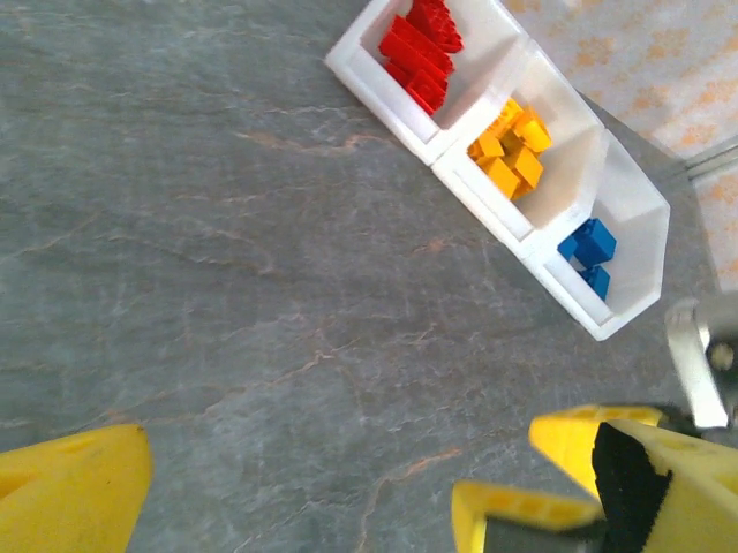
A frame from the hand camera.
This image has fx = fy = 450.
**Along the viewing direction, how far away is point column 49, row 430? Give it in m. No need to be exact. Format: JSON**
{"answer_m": 0.22}

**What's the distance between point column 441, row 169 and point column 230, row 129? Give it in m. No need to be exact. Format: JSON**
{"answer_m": 0.17}

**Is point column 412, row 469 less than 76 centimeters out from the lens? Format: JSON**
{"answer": true}

